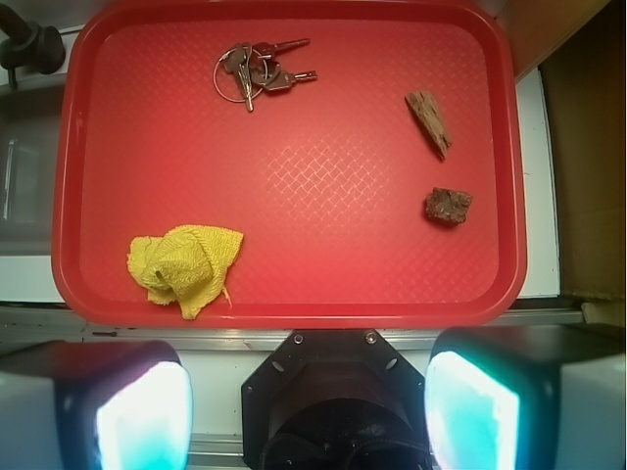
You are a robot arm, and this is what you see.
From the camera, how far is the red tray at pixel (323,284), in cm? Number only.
28.6
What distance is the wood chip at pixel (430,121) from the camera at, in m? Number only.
0.285
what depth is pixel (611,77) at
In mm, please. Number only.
218
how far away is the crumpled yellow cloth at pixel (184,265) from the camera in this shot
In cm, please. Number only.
24.9
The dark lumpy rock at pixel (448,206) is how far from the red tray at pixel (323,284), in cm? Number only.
12.9
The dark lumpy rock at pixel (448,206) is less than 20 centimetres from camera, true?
no
